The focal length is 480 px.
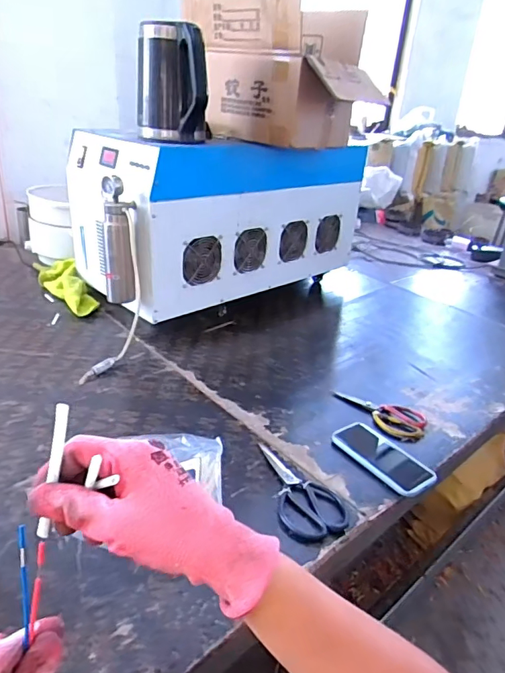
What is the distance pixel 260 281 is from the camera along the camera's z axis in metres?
1.284

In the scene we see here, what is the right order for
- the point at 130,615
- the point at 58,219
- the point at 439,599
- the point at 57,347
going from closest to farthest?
1. the point at 130,615
2. the point at 57,347
3. the point at 439,599
4. the point at 58,219

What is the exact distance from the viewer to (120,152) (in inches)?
40.51

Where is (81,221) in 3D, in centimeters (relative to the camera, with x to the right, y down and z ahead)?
(-42.4, -28.7, 119.0)

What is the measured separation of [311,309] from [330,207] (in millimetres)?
302

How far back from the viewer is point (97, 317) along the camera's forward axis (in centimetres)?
118.4

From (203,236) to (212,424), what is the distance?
458mm

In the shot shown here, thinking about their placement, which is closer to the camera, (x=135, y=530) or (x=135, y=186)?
(x=135, y=530)

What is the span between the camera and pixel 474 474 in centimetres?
126.6

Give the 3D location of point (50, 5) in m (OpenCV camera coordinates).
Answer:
(-0.623, -1.021, 1.465)

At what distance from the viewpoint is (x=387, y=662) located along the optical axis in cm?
29.2

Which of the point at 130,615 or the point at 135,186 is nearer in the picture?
the point at 130,615

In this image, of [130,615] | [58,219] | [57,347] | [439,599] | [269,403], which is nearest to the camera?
[130,615]

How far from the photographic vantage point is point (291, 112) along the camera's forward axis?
1.048 meters

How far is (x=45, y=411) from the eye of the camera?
2.779ft

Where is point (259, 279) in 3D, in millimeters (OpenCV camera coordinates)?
(19, -153, 1279)

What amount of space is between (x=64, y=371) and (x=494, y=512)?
4.162 feet

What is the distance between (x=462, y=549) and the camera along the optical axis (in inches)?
50.76

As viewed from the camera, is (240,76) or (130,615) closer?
(130,615)

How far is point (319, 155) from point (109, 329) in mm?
692

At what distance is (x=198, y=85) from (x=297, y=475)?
2.453 feet

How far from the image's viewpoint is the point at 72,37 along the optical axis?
1.540 m

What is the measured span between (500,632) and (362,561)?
33.3 cm
